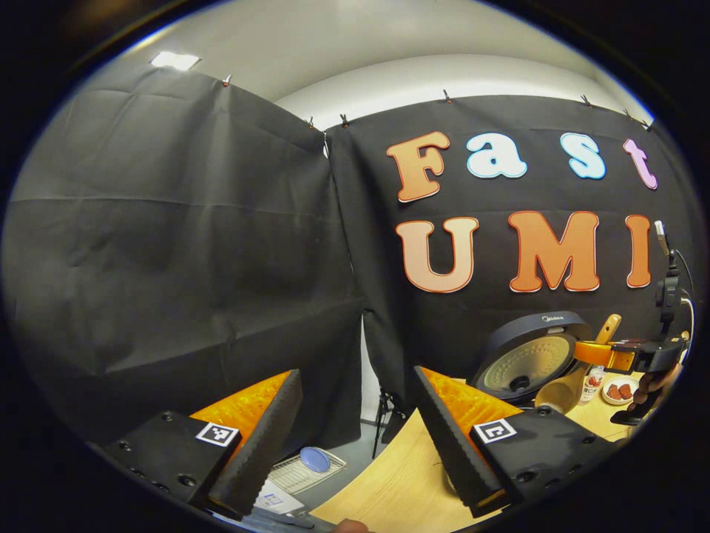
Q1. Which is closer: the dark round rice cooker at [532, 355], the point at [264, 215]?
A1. The dark round rice cooker at [532, 355]

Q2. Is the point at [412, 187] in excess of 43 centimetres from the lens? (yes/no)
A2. Yes

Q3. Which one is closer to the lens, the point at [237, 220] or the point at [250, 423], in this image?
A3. The point at [250, 423]

